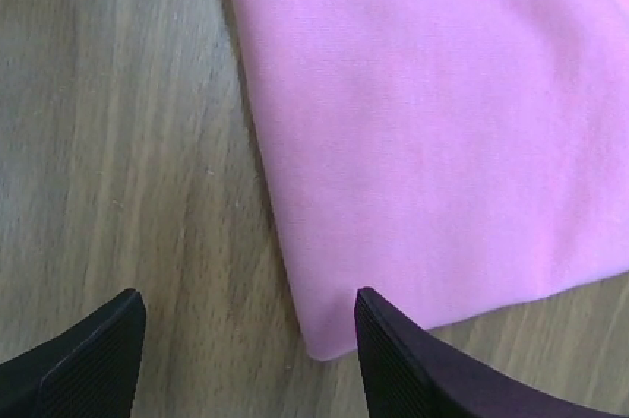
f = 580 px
* **the pink cloth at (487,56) left or right of hand:** right
* **the pink cloth distance from viewpoint:** 17.0 centimetres
